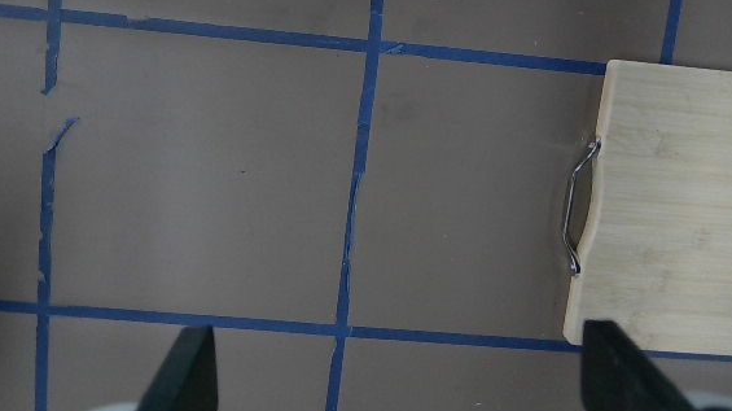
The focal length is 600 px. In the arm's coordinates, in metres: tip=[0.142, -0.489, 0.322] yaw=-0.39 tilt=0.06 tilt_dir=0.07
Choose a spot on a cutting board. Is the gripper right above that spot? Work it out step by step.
Cutting board: pixel (671, 243)
Going straight down, the gripper lands at: (345, 157)
Offset right in the image ≈ 0.262 m
Offset up in the image ≈ -0.076 m
Image right, in the arm's axes = (cos(yaw), sin(yaw)) = (cos(-0.39), sin(-0.39)) = (0.925, -0.380)
Image up, in the arm's axes = (-sin(yaw), cos(yaw)) = (0.380, 0.925)
Move = offset right × image right + offset up × image up = 0.262 × (0.925, -0.380) + (-0.076) × (0.380, 0.925) = (0.213, -0.170) m
Target = tip + move = (0.142, -0.489) + (0.213, -0.170) = (0.355, -0.659) m
Distance to move = √(0.213² + (-0.170)²) = 0.273 m
Lined up (within 0.02 m)? 0.273 ≥ 0.02, so no
